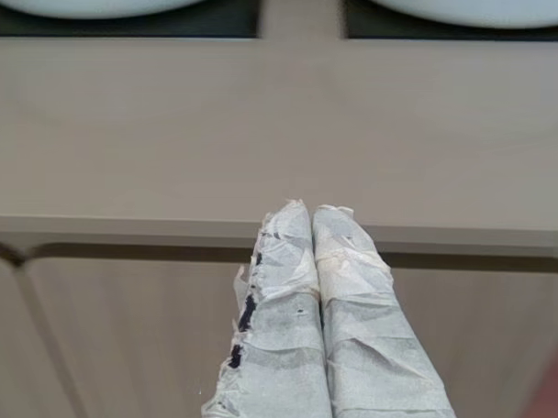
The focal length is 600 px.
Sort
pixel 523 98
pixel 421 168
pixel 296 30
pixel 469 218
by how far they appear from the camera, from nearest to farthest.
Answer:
pixel 469 218, pixel 421 168, pixel 523 98, pixel 296 30

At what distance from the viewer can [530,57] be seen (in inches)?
22.59

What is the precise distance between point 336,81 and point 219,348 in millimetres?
254

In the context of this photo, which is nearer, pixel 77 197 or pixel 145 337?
pixel 77 197

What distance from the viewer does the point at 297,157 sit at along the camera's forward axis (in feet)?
1.51

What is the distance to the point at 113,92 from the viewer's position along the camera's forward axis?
52.9 cm

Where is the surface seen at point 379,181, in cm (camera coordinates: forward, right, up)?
(43.7, 7.2, 1.8)

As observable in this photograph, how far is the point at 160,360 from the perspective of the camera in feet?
1.62

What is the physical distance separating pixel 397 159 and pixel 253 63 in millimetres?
183

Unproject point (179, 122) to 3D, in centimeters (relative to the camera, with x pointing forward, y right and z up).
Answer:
(49.3, -8.1, 6.9)

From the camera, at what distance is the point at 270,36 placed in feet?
1.99

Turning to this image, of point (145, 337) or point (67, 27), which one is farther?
point (67, 27)

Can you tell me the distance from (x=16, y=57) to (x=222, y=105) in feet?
0.72

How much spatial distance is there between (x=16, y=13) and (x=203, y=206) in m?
0.39

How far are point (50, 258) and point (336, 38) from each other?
345 millimetres

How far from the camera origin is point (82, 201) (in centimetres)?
42.0

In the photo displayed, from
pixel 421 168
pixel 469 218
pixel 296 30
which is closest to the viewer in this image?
pixel 469 218

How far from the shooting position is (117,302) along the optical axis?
45.0 cm

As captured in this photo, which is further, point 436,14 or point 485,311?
point 436,14

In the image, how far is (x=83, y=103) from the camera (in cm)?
51.4

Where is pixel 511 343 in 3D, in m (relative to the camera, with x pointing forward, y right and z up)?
(0.463, 0.180, -0.105)

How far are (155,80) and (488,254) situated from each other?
31.9 cm

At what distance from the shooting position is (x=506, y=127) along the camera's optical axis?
1.604 ft
